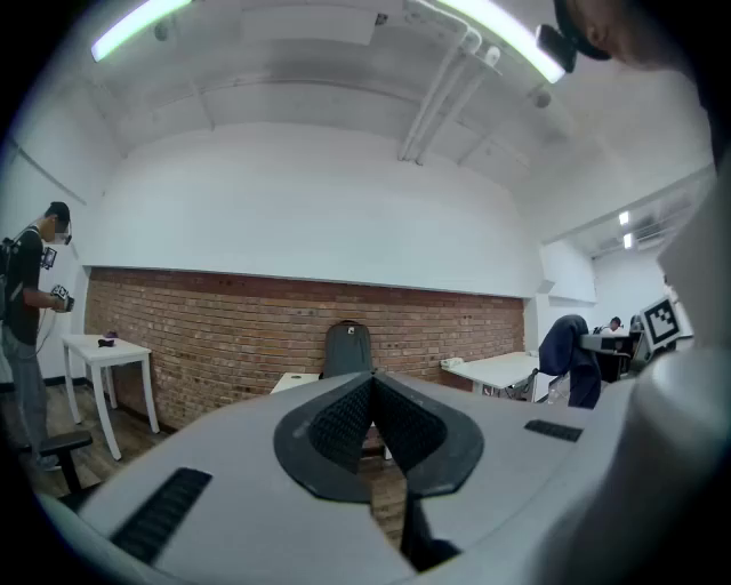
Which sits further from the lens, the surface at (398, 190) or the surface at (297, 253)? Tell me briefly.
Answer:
The surface at (398, 190) is deeper.
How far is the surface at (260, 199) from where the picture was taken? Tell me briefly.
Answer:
It's 3.6 ft away.
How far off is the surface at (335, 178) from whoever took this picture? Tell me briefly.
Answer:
About 4.1 ft.
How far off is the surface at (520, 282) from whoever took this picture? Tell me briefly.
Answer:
I'd say 5.2 ft.
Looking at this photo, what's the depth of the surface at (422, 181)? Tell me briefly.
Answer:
I'd estimate 4.8 ft.
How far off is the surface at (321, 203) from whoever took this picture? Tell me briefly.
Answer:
Looks like 3.9 ft.
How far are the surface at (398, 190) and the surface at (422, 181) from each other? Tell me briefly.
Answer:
They're about 1.1 ft apart.
